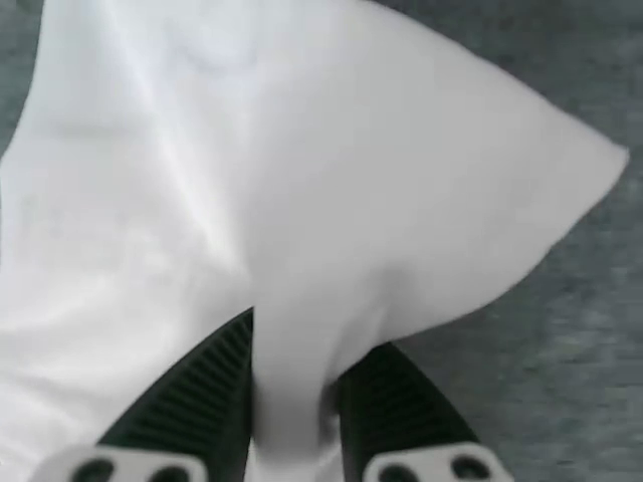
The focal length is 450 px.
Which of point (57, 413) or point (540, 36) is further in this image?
point (57, 413)

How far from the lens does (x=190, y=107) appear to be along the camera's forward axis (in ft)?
0.424

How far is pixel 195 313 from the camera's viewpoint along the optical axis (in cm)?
14.3

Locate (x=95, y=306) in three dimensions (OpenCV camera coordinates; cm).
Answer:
(-7.5, 2.1, 14.4)

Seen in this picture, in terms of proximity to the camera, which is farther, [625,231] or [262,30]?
[625,231]

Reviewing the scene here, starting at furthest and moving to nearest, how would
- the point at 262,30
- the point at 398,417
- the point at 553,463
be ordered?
1. the point at 553,463
2. the point at 262,30
3. the point at 398,417

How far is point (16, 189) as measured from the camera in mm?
139

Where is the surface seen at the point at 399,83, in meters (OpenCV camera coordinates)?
(0.019, -0.044, 0.127)

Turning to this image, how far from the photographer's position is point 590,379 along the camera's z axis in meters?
0.159

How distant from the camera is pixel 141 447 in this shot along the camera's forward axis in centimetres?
7.8

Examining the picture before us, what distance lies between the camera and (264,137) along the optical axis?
5.15 inches

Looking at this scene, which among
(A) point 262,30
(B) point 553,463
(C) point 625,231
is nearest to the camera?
(A) point 262,30

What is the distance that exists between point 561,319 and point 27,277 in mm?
173

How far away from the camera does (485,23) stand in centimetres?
13.1

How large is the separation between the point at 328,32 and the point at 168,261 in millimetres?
82

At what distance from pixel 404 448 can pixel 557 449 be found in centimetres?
11.7

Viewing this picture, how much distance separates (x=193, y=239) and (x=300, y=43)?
65mm

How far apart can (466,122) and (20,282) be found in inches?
5.68

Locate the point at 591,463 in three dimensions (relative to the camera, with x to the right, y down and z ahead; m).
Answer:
(0.096, 0.082, 0.167)

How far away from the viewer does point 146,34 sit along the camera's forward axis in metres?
0.126

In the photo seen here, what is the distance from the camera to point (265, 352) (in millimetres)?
114

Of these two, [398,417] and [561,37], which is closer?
[398,417]

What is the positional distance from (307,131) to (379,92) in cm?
2.3
